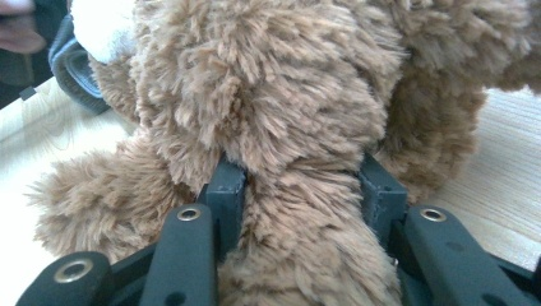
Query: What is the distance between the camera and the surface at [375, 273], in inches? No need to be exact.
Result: approx. 3 in
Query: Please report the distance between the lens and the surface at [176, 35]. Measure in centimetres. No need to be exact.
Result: approx. 8 cm
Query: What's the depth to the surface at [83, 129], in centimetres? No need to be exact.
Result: approx. 28 cm
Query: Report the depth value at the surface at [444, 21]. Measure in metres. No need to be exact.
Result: approx. 0.07 m
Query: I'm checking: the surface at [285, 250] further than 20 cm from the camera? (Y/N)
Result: N
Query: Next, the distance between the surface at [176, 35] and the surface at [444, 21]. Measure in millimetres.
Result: approx. 73 mm
